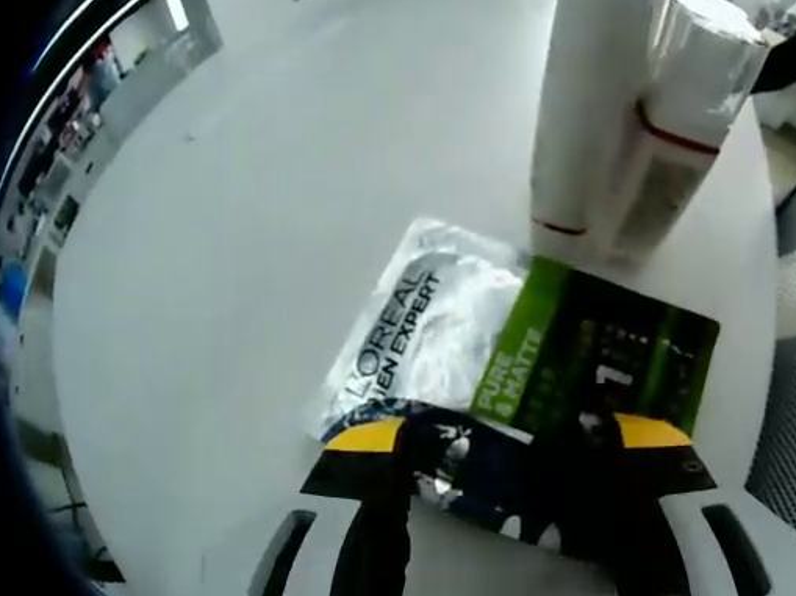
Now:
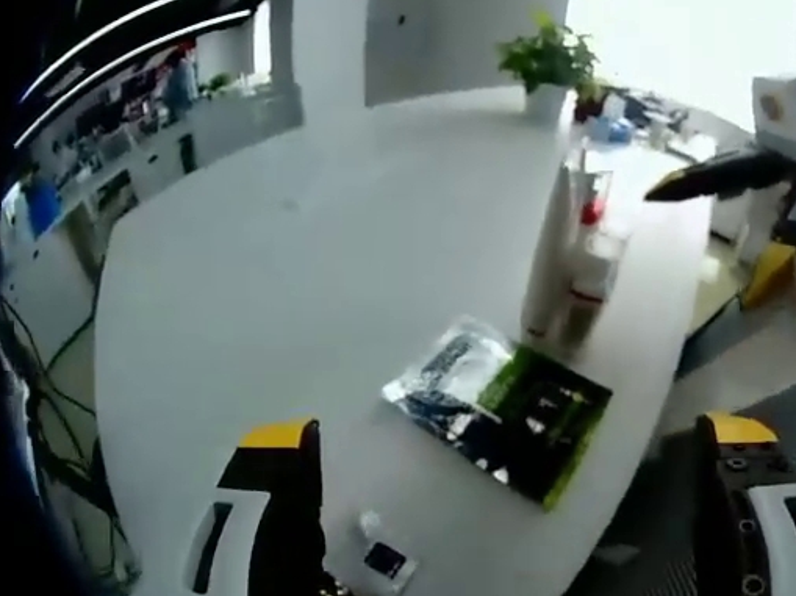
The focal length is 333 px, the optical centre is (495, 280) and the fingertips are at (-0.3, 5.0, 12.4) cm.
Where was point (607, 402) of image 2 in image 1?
[712, 348]
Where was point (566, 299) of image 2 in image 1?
[637, 151]
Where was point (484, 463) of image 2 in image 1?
[515, 527]
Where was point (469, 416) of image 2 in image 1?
[464, 443]
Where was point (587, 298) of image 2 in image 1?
[684, 142]
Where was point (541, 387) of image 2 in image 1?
[594, 341]
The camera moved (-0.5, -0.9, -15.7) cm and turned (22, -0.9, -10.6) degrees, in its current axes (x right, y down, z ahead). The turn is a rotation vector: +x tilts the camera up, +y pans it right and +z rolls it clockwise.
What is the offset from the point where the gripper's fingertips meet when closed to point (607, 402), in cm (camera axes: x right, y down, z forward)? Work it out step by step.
Match in image 1: (712, 348)
Lens distortion: large, but it mostly cancels out here
With the camera's turn undone = (712, 348) rotated by (-22, 0.9, 10.6) degrees = (732, 554)
Disparity in y = 554 - 402 = 152 px
Pixels from centre = 554 - 280 = 274 px
Depth = (focal length * move down - pixels from centre * move ahead) / disparity = (333 * (-0.9) - 274 * (-15.7)) / 152 = (-299.7 - (-4301.8)) / 152 = 4002.1 / 152 = 26.3 cm
Right of the camera: about 9.7 cm
Down from the camera: about 10.5 cm
Offset = (right, down, depth) - fingertips = (9.7, 10.5, 26.3) - (-0.3, 5.0, 12.4) = (10.0, 5.5, 13.9) cm
Would the fingertips close on that exact spot? no
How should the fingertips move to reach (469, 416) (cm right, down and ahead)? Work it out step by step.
Match in image 1: (464, 443)
Lens distortion: small
With the camera's turn undone = (464, 443) rotated by (-22, 0.9, 10.6) degrees = (406, 636)
Disparity in y = 636 - 416 = 220 px
Pixels from centre = 636 - 280 = 356 px
Depth = (focal length * move down - pixels from centre * move ahead) / disparity = (333 * (-0.9) - 356 * (-15.7)) / 220 = (-299.7 - (-5589.2)) / 220 = 5289.5 / 220 = 24.0 cm
Right of the camera: about -2.0 cm
Down from the camera: about 10.4 cm
Offset = (right, down, depth) - fingertips = (-2.0, 10.4, 24.0) - (-0.3, 5.0, 12.4) = (-1.7, 5.4, 11.6) cm
Would the fingertips close on that exact spot? no
